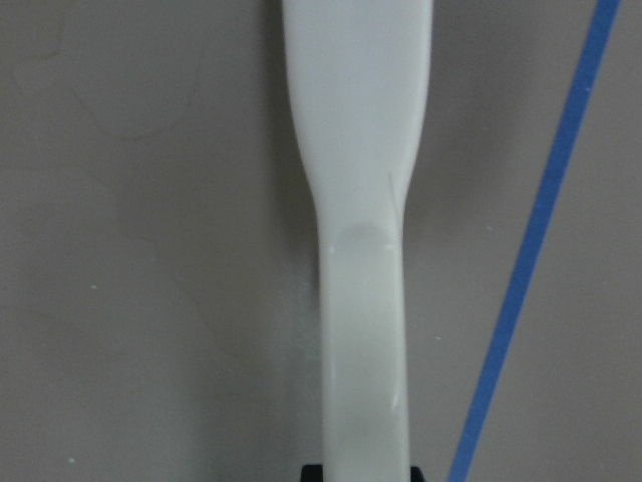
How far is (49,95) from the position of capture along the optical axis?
204mm

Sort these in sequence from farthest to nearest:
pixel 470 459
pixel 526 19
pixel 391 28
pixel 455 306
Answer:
pixel 470 459, pixel 455 306, pixel 526 19, pixel 391 28

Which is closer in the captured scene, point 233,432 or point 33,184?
point 33,184

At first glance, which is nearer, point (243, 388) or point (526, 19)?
point (526, 19)

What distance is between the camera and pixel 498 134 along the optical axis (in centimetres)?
21.1

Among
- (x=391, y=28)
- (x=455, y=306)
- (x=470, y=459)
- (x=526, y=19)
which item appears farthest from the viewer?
(x=470, y=459)

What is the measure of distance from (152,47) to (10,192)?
3.73 inches

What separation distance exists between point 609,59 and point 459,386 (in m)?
0.171

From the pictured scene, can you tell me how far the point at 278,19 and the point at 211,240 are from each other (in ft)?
0.338

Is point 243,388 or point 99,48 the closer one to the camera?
point 99,48

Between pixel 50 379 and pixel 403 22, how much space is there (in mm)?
236

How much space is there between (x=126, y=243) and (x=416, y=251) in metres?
0.139

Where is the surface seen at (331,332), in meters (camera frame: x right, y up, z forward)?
(0.003, -0.029, 0.145)

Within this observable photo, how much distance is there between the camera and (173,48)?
0.200 m

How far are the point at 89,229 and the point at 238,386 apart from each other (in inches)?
4.21

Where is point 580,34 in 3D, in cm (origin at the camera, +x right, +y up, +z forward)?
(11.2, 8.9, 20.1)

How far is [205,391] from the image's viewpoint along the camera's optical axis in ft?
0.794

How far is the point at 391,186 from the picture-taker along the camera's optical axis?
0.478ft

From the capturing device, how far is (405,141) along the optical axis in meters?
0.147

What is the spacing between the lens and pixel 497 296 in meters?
0.232

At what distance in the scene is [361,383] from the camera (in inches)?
5.69

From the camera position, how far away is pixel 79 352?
23.5 centimetres

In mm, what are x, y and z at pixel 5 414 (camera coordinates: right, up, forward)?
(-167, -92, 243)
